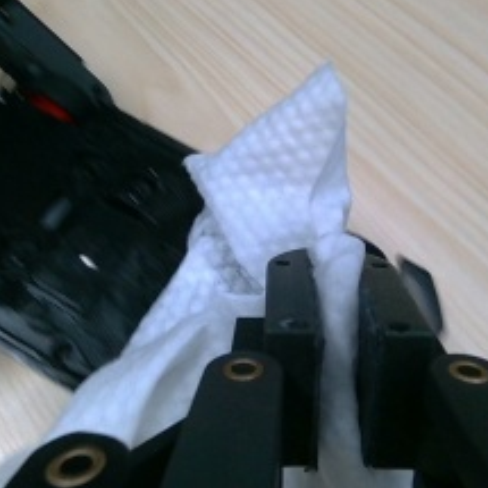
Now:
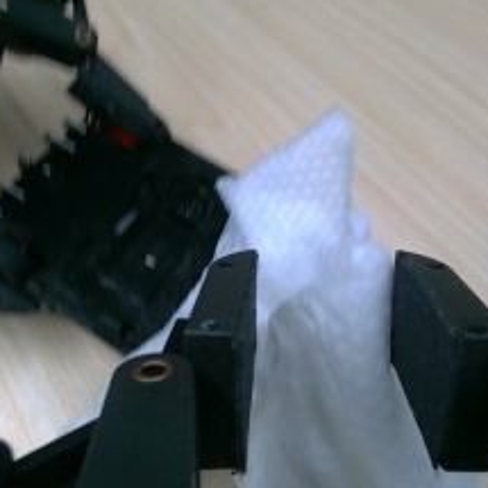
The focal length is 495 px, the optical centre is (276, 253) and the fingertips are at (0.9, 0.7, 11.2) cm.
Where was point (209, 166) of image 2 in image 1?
[162, 140]
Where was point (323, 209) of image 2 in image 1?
[316, 196]
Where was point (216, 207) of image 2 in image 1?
[170, 192]
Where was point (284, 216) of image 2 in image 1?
[270, 206]
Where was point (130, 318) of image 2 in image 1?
[65, 334]
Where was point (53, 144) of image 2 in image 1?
out of view
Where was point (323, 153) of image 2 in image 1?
[313, 125]
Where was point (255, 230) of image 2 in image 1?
[236, 224]
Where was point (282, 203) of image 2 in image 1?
[267, 189]
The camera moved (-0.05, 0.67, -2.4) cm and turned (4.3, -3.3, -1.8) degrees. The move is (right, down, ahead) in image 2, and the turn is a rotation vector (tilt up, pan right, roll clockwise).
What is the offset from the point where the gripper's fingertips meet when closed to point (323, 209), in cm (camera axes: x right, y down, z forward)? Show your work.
Match in image 1: (316, 196)
Lens distortion: small
Without the rotation = (316, 196) rotated by (-4.3, 3.3, 1.8) degrees = (346, 235)
Disparity in y = 235 − 209 = 26 px
Pixels from centre = 235 − 253 = -18 px
Depth = (focal length × move down − pixels from centre × move ahead) ÷ disparity = (495 × 0.67 − (-18) × (-2.4)) ÷ 26 = (331.65 − 43.2) ÷ 26 = 288.45 ÷ 26 = 11.1 cm
Right of the camera = (x − centre x) × depth ÷ focal length = (323 − 276) × 11.1 ÷ 495 = 1.1 cm
Down from the camera = (y − centre y) × depth ÷ focal length = (209 − 253) × 11.1 ÷ 495 = -1.0 cm
From the fingertips = (right, down, depth) − fingertips = (1.1, -1.0, 11.1) − (0.9, 0.7, 11.2) = (0.2, -1.7, -0.1) cm
If I closed now, would that point be between the fingertips? maybe
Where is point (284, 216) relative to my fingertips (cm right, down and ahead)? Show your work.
Match in image 1: (270, 206)
Lens distortion: small
Without the rotation = (270, 206) rotated by (-4.3, 3.3, 1.8) degrees = (299, 244)
Disparity in y = 244 − 216 = 28 px
Pixels from centre = 244 − 253 = -9 px
Depth = (focal length × move down − pixels from centre × move ahead) ÷ disparity = (495 × 0.67 − (-9) × (-2.4)) ÷ 28 = (331.65 − 21.6) ÷ 28 = 310.05 ÷ 28 = 11.1 cm
Right of the camera = (x − centre x) × depth ÷ focal length = (284 − 276) × 11.1 ÷ 495 = 0.2 cm
Down from the camera = (y − centre y) × depth ÷ focal length = (216 − 253) × 11.1 ÷ 495 = -0.8 cm
From the fingertips = (right, down, depth) − fingertips = (0.2, -0.8, 11.1) − (0.9, 0.7, 11.2) = (-0.7, -1.5, -0.1) cm
If I closed now, would that point be between the fingertips? maybe
